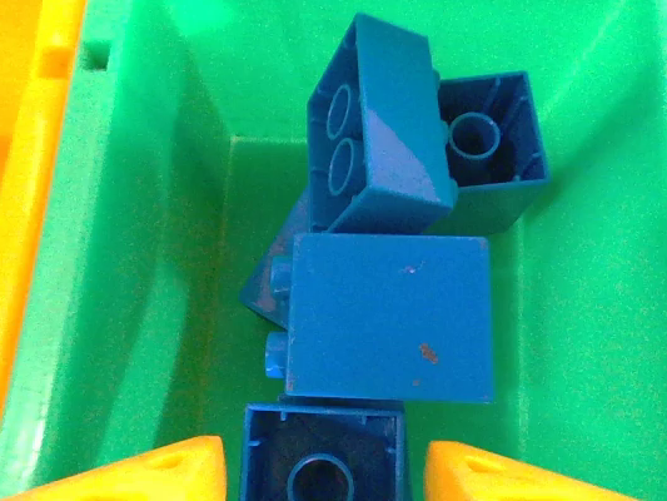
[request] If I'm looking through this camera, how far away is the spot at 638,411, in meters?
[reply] 0.10 m
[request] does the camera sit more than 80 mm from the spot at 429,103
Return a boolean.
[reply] true
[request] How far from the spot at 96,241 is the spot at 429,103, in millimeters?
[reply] 73 mm
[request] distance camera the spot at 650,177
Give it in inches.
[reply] 4 in
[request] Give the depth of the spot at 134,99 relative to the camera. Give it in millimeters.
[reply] 100 mm
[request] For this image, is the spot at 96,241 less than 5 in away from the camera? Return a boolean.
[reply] true
